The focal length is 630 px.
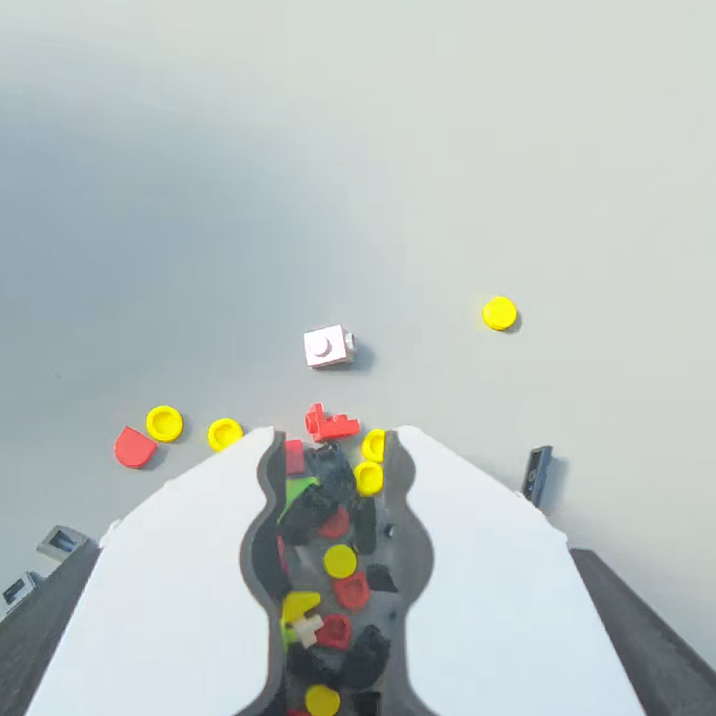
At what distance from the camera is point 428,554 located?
0.090m

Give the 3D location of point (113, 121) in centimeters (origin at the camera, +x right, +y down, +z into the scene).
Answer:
(-5.8, -5.4, 16.2)

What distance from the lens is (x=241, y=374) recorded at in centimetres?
15.3

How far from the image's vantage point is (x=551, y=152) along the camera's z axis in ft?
0.631

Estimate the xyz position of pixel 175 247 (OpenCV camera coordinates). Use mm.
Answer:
(-44, -25, 158)

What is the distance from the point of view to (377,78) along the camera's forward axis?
18.4 centimetres

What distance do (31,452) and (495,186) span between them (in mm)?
136

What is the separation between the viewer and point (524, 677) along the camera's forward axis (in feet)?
0.225

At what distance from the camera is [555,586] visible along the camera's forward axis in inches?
3.29

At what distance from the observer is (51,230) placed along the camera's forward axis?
5.95 inches

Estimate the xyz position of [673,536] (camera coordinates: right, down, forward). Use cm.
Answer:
(8.6, 4.9, 17.0)

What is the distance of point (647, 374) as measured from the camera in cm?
18.2

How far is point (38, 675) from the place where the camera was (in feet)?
0.217
